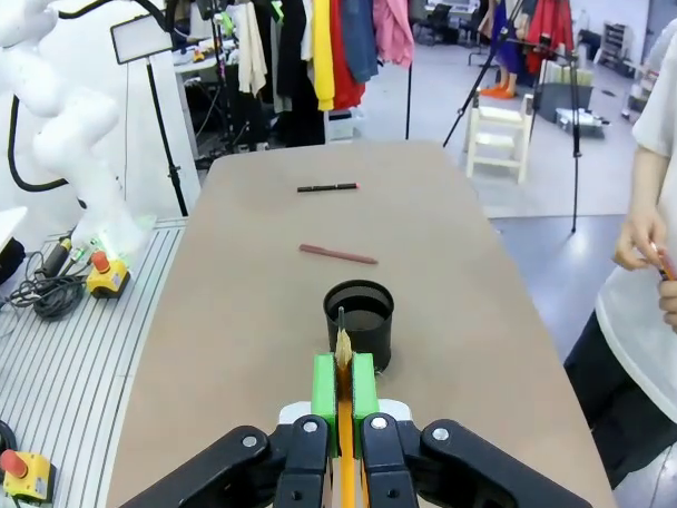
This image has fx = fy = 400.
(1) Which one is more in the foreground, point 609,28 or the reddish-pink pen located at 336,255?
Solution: The reddish-pink pen located at 336,255.
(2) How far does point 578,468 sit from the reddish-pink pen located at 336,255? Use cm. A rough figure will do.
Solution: Around 50 cm.
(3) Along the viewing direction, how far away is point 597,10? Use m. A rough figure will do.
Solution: Looks like 5.01 m.
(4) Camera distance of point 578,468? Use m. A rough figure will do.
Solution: Roughly 0.37 m.
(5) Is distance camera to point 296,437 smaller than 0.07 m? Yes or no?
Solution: no
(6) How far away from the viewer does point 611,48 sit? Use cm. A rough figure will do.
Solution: 534 cm or so.
